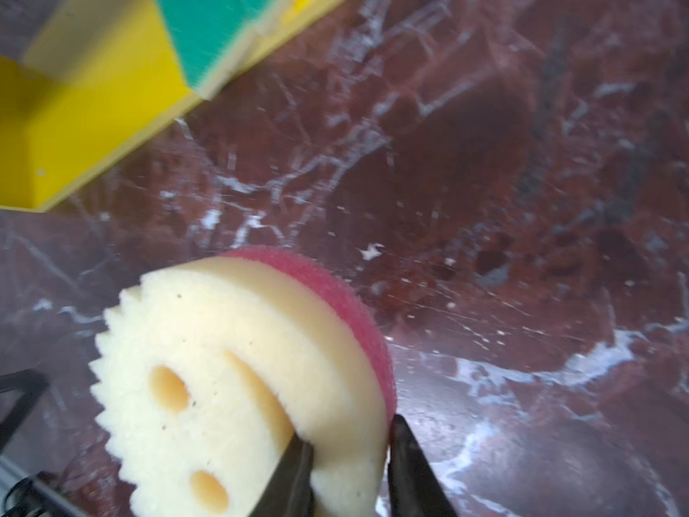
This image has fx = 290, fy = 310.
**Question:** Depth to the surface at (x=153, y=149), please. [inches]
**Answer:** 11.9 inches

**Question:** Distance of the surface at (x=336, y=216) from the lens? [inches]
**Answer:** 8.3 inches

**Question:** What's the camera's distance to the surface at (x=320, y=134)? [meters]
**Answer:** 0.216 meters

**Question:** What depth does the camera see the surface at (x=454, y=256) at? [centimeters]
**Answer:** 17.6 centimeters

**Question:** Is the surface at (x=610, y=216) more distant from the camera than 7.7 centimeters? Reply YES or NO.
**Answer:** YES

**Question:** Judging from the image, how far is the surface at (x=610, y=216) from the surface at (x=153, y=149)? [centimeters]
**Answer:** 37.5 centimeters

